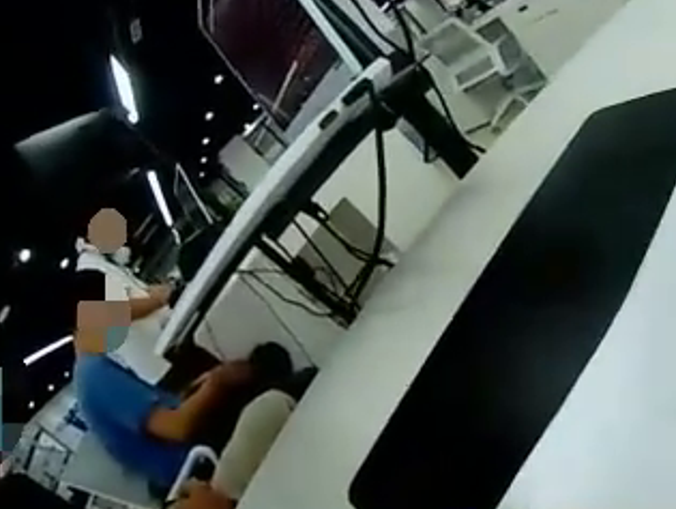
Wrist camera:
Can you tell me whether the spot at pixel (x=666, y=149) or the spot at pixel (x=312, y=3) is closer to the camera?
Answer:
The spot at pixel (x=666, y=149) is the nearer one.
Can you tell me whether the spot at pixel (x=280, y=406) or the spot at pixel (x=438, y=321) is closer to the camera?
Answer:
The spot at pixel (x=438, y=321) is the nearer one.
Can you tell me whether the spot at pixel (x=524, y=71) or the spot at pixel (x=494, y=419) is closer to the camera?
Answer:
The spot at pixel (x=494, y=419) is the nearer one.
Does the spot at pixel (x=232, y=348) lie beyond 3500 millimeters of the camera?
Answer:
No.
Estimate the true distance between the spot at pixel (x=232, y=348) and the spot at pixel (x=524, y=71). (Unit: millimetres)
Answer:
Around 2476 millimeters, point to point.
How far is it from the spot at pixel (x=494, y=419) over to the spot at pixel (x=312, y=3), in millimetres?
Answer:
That's roughly 296 millimeters.
